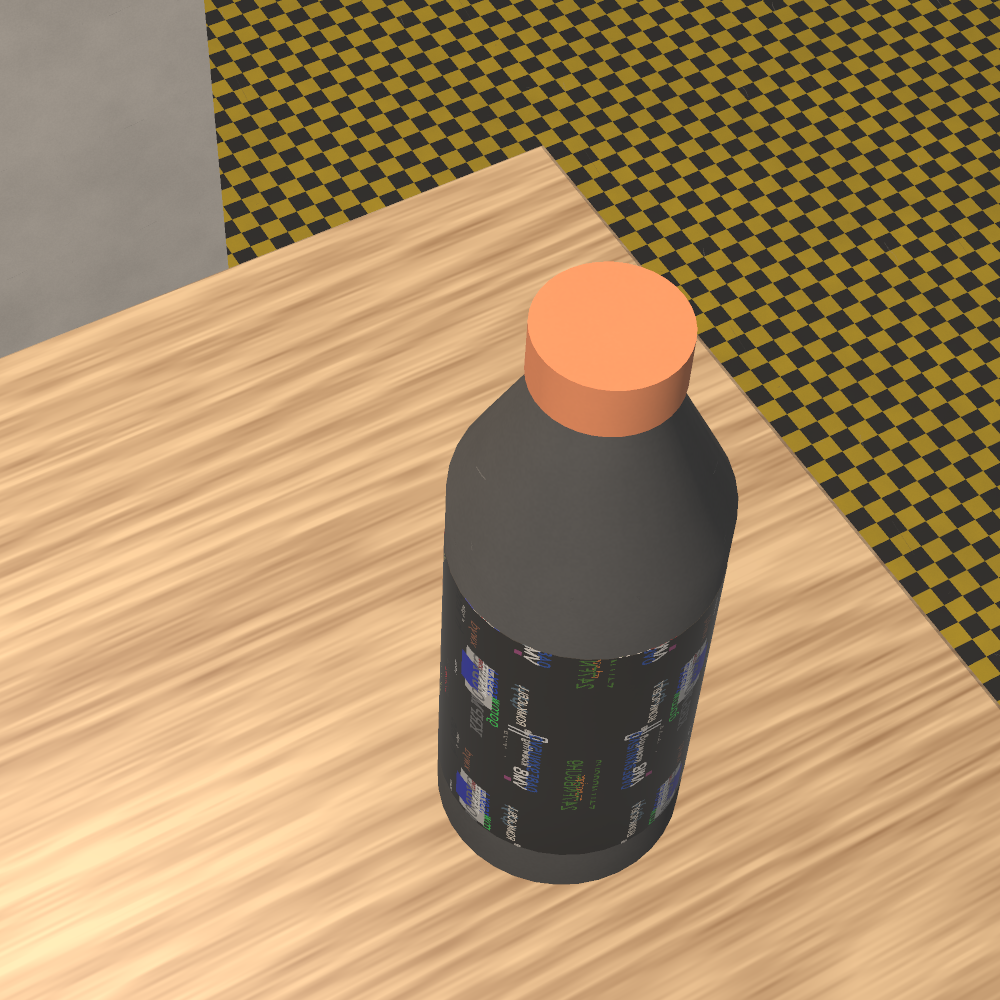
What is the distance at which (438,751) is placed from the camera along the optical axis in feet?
1.667

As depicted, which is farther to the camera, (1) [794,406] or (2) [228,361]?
(1) [794,406]

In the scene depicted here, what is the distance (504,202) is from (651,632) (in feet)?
0.774

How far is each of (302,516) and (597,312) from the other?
18.7cm

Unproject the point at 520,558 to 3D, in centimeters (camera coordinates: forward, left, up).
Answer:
(41.0, -0.4, -1.1)

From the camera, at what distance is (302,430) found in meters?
0.577

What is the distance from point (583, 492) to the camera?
1.310ft

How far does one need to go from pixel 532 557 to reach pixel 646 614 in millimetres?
25

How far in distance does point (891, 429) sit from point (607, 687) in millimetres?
1066

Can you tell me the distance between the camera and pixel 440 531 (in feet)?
1.835

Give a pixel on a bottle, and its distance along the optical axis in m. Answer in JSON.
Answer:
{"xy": [581, 583], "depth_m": 0.408}

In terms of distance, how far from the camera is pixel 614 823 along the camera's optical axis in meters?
0.482

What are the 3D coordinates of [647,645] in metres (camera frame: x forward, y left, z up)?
(0.424, -0.028, -0.028)

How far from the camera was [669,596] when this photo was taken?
1.356 ft

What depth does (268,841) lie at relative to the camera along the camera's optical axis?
506mm

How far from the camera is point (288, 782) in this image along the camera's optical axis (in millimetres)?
515

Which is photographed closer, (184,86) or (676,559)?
(676,559)

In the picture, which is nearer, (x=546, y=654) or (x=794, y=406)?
(x=546, y=654)
